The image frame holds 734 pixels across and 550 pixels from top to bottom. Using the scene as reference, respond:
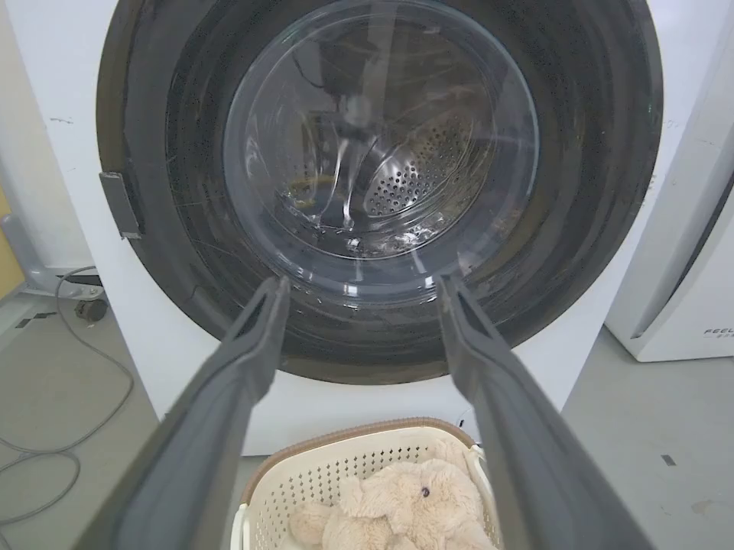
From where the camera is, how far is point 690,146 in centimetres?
63.2

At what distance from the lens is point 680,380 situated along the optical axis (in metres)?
0.772

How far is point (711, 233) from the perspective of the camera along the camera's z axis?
24.64 inches

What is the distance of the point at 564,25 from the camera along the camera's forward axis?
0.929 ft

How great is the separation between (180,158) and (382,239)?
23.0 centimetres

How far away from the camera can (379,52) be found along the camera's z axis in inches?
13.01

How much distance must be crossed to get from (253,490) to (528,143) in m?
0.484

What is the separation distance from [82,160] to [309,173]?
0.688 feet

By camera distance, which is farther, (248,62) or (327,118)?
(327,118)

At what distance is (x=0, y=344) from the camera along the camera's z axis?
2.777 feet

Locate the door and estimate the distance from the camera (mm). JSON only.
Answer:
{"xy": [571, 192], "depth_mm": 357}

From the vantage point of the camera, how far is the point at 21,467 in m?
0.602

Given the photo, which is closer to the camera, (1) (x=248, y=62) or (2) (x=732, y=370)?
(1) (x=248, y=62)

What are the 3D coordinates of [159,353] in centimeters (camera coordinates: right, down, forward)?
(-26.3, 9.9, 47.0)

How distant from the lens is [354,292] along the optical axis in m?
0.446

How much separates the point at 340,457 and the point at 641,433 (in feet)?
1.853

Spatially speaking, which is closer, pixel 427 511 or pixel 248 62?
pixel 248 62

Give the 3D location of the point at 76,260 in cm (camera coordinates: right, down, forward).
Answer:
(-77.1, -3.9, 97.1)
